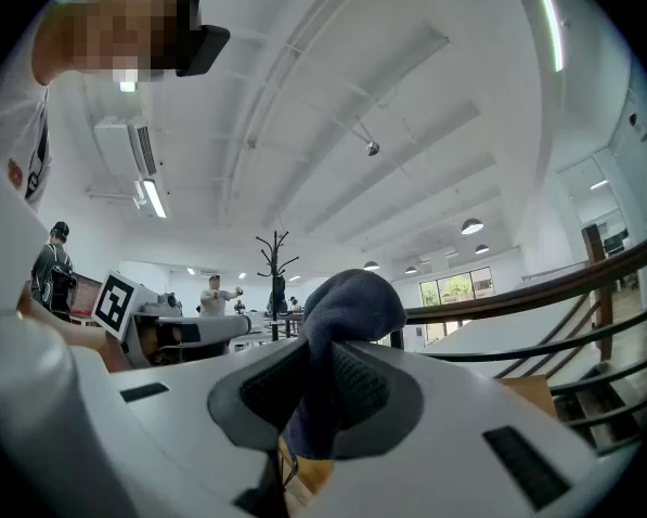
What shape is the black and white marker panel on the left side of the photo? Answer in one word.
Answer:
Square
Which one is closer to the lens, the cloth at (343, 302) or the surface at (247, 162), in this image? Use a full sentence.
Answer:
Between the cloth at (343, 302) and the surface at (247, 162), the one more in the foreground is the cloth at (343, 302).
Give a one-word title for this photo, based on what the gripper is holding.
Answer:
Fabric
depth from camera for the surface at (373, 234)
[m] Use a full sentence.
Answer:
In camera coordinates, the surface at (373, 234) has a depth of 6.69 meters.
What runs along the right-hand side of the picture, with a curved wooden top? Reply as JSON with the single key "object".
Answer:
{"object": "railing"}
